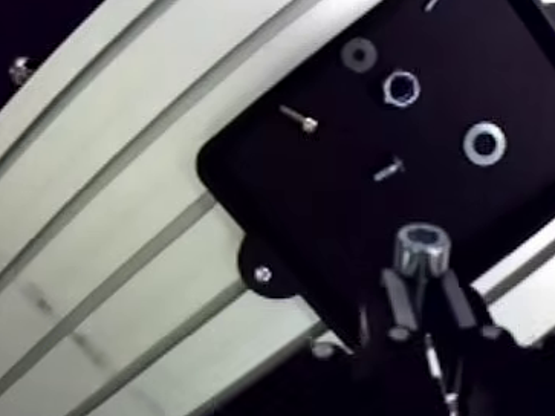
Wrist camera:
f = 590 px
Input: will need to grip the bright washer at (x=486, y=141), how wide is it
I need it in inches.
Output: 1.0 in
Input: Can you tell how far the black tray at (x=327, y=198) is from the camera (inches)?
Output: 12.6 in
